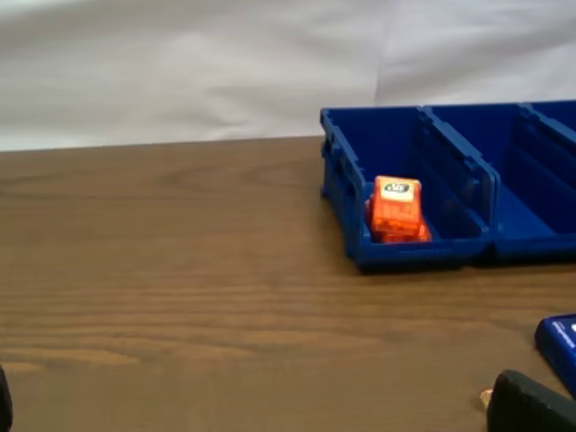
Bucketing x into two bins where bin 0 is the right half, which does the part of the blue tray at pixel [418, 252] fall in, column 0 or column 1?
column 0
If the centre marker had to be moved to sit on the blue tray at pixel [418, 252], should the marker go left or right?
right
